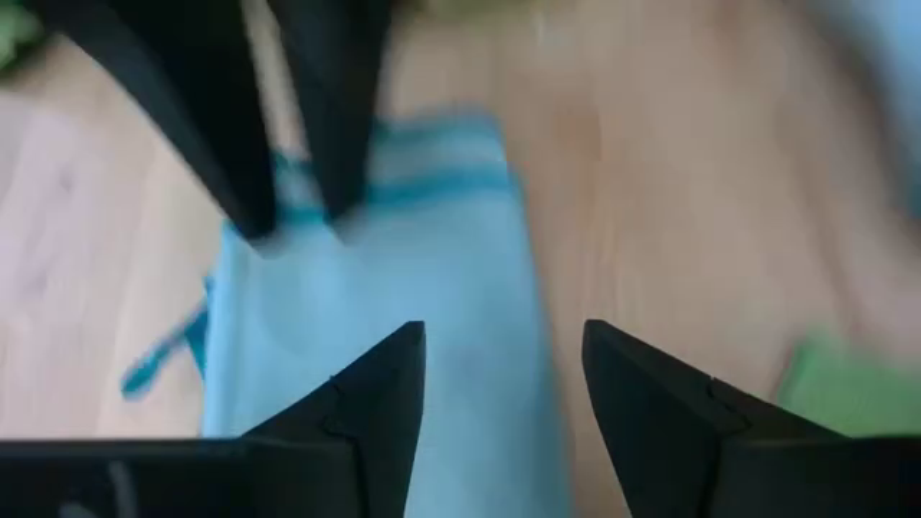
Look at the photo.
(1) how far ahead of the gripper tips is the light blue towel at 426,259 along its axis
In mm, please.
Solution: 40
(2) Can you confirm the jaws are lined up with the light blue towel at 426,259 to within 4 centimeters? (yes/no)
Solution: yes
